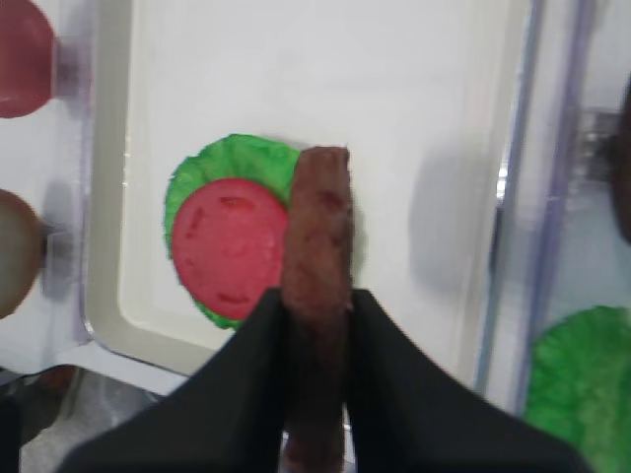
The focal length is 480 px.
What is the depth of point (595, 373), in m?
0.23
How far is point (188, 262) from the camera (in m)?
0.29
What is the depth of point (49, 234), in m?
0.35
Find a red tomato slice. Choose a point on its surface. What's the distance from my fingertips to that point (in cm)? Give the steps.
Where the fingertips would meet: at (316, 320), depth ≈ 12.2 cm
Red tomato slice: at (231, 224), depth ≈ 27.7 cm
Ahead = object depth - fingertip depth = 27.7 - 12.2 = 15.5 cm
Right of the fingertips ≈ -5.0 cm
Down from the fingertips ≈ -2.4 cm
Distance = √(ahead² + right² + down²) = √(15.5² + (-5.0)² + (-2.4)²) = 16.5 cm
